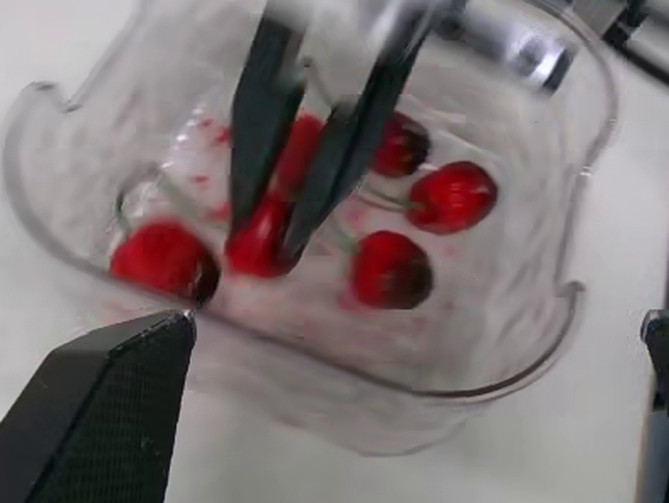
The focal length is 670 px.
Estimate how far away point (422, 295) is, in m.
0.238
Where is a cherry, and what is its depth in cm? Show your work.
Pixel: (449, 199)
Edges: (410, 220), (491, 179)
Span in the image = sqrt((491 - 410)**2 + (220 - 179)**2) = 91 px
Physical span ~ 3.4 cm
Depth = focal length * physical span / span in the image = 670 * 3.4 / 91 = 25.0 cm
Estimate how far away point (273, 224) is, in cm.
21.8
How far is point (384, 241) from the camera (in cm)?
23.2
